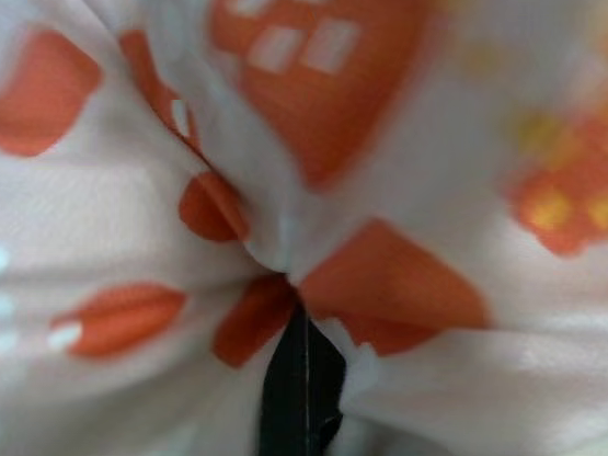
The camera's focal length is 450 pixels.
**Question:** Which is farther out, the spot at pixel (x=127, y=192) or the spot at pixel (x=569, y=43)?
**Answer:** spot at pixel (x=127, y=192)

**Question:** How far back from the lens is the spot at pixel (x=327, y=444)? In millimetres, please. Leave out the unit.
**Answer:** 68

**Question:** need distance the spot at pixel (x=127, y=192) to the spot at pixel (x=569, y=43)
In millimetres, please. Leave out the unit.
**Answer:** 73

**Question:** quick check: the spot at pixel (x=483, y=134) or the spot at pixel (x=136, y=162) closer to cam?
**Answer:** spot at pixel (x=483, y=134)

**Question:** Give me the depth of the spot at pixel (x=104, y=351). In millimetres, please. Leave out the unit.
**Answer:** 77

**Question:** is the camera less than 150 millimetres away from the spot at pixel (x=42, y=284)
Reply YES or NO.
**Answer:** YES.

